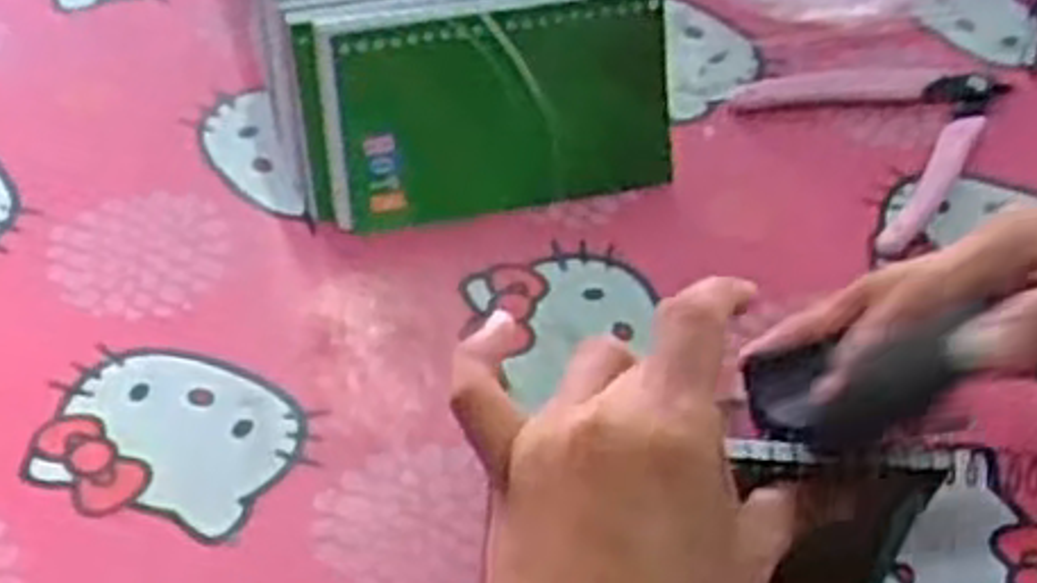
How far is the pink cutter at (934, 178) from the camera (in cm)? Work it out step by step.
Opposite edges: (732, 94), (1006, 94)
Actual size across the view ≈ 11.4 cm
Size in pixels = 1006 − 732 = 274 px
Focal length ≈ 1500 px
Distance from the camera = focal length × actual size / size in pixels = 1500 × 11.4 / 274 = 62.4 cm
